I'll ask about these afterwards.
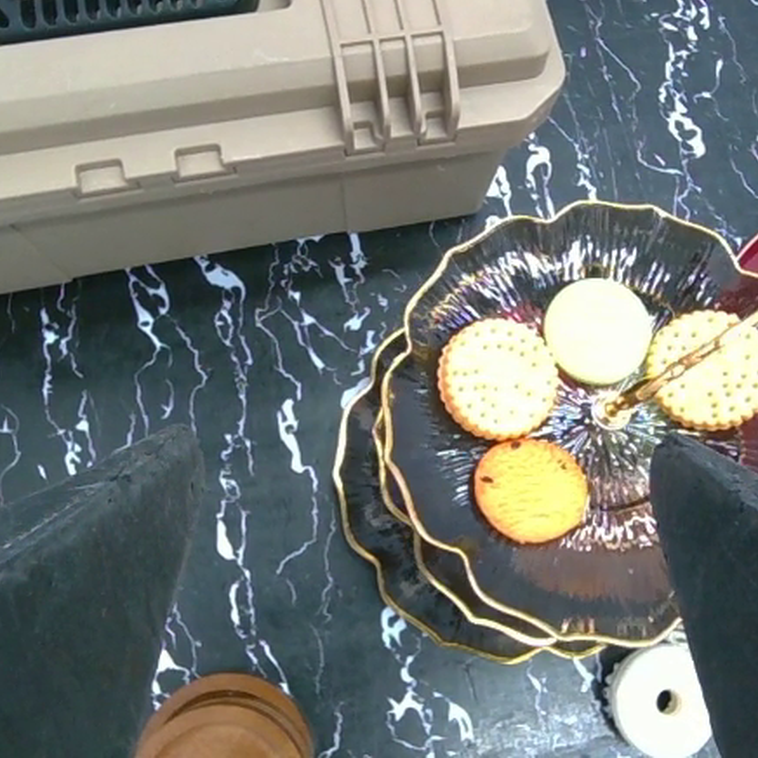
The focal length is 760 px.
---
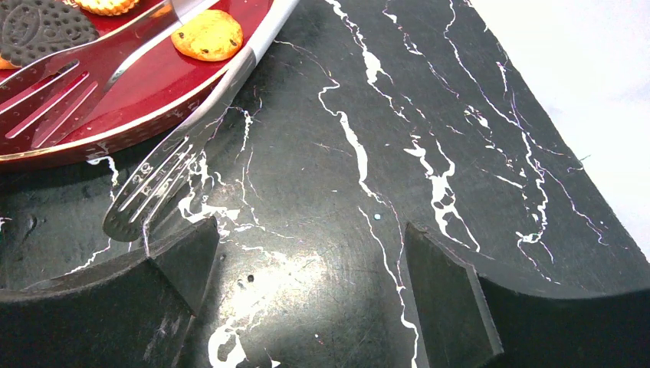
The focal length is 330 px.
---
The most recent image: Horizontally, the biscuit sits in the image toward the left.
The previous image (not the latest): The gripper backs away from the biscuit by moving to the left.
